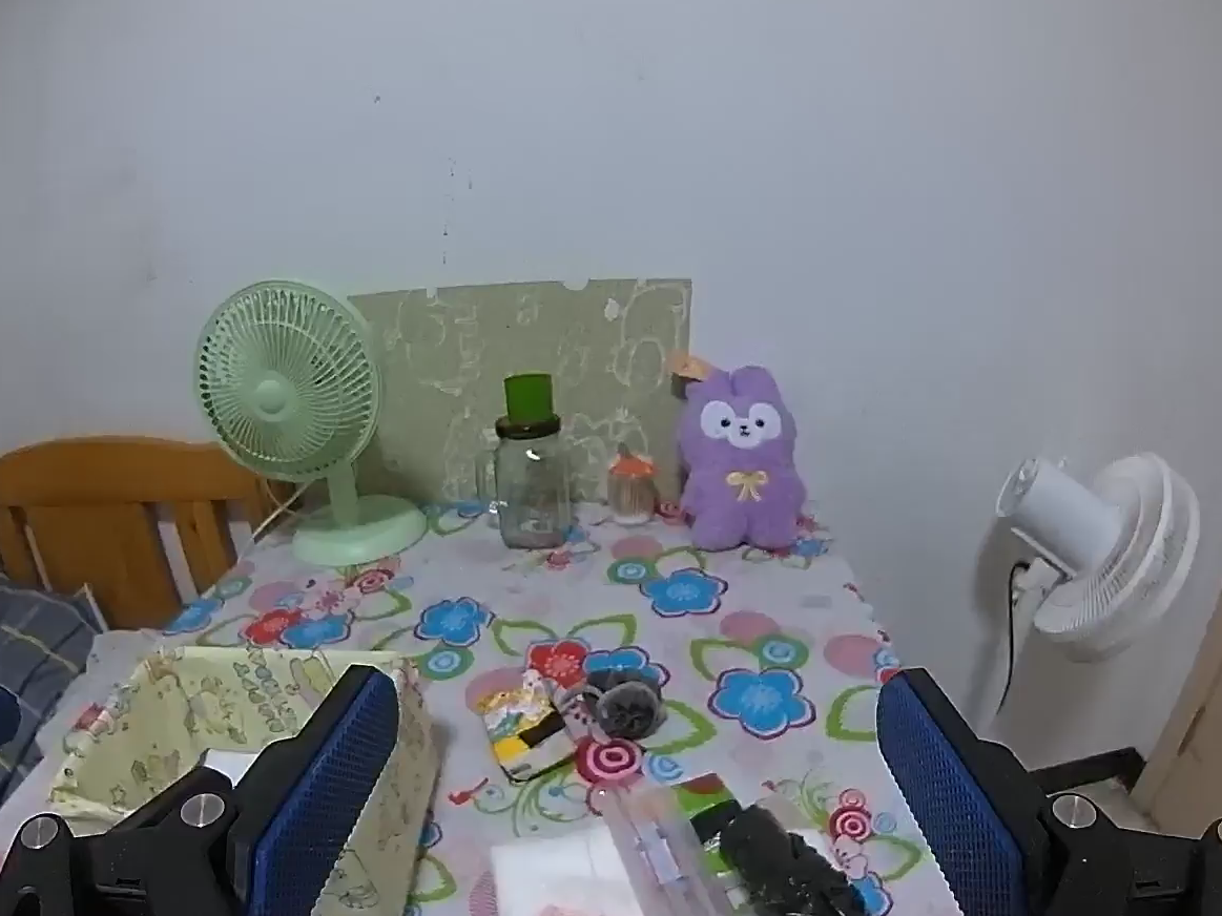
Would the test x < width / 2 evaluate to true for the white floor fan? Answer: no
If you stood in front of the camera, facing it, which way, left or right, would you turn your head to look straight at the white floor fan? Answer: left
